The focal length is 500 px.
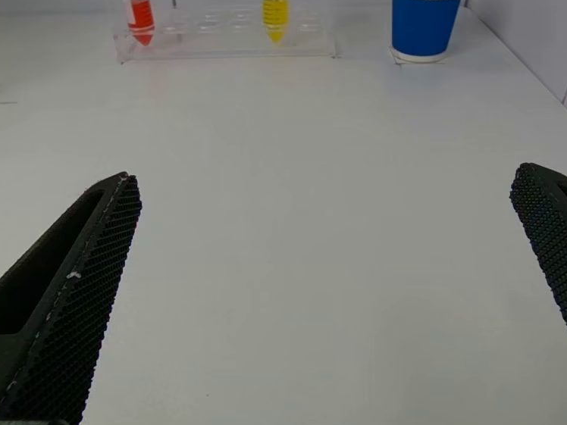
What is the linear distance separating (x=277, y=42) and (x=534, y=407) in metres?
0.433

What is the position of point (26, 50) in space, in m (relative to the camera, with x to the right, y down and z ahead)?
(-0.297, -0.188, 0.568)

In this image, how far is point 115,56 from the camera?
54.6 centimetres

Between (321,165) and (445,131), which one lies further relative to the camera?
(445,131)

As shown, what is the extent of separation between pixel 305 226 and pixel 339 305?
0.068 meters

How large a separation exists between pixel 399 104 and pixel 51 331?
1.344ft

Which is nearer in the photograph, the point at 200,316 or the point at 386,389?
the point at 386,389

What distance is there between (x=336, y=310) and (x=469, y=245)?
0.326ft

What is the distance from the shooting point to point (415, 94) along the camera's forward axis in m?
0.461

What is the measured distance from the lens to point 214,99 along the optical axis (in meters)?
0.460

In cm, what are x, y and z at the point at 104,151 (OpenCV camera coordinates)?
(-14.4, -4.9, 39.6)

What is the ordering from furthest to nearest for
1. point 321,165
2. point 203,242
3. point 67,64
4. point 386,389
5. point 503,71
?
point 67,64 > point 503,71 > point 321,165 > point 203,242 > point 386,389

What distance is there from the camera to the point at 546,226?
4.21 inches

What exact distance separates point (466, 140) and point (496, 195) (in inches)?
2.84

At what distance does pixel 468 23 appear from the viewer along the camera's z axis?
0.606 meters

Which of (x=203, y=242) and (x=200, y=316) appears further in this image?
(x=203, y=242)

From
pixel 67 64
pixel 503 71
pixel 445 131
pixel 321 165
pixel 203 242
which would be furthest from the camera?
pixel 67 64

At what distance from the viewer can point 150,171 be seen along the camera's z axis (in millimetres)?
372

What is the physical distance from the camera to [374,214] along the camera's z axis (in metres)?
0.329

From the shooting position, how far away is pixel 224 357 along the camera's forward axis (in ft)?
0.807

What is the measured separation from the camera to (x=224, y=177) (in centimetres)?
36.5

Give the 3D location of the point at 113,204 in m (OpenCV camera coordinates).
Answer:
(-0.038, -0.002, 0.110)
